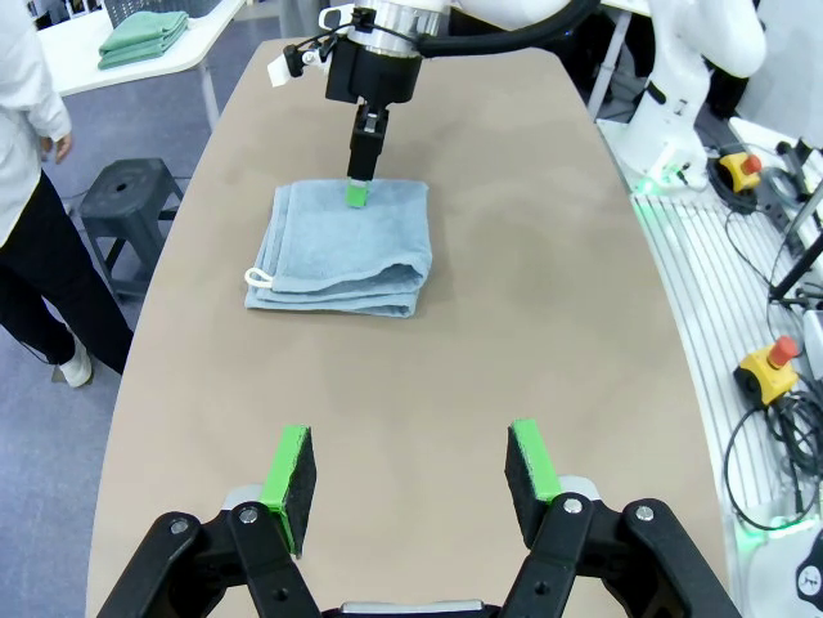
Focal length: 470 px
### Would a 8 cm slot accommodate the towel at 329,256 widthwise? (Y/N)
N

